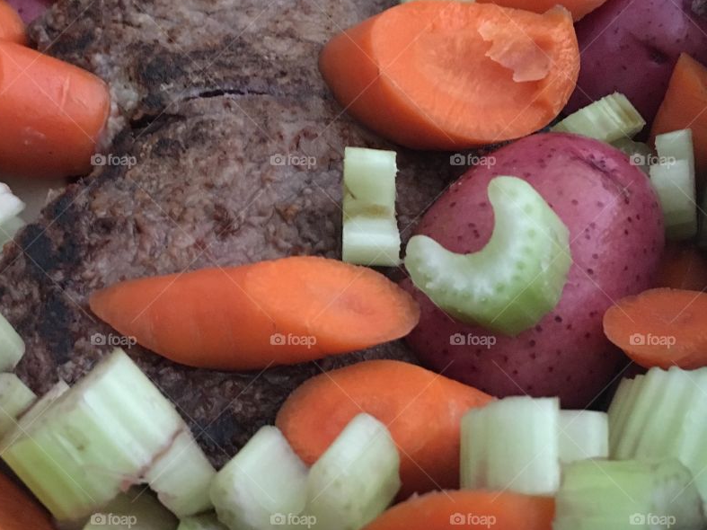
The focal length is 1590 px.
the red potato at column 590, row 284 observed depth: 0.364 metres.
the carrot at column 260, row 313 distance from lens: 0.352 metres.
the pale celery rib at column 499, row 265 depth: 0.349 metres.
depth order point column 89, row 443 vs point column 391, row 138 - farther: Point column 391, row 138.
